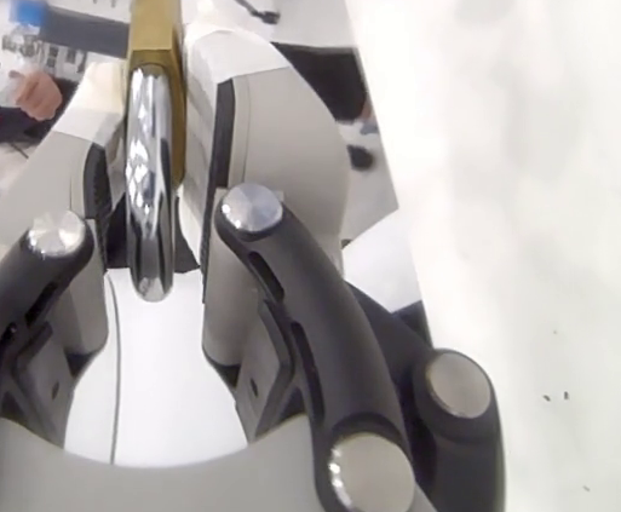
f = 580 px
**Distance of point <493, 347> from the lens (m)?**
0.309 m or so.

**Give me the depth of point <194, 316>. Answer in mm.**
About 412 mm.

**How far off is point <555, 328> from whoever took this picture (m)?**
The depth is 0.279 m.

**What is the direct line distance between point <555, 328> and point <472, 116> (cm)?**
Around 10.9 cm.

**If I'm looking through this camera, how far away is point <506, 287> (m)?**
I'd say 0.302 m.

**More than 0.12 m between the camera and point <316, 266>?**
no

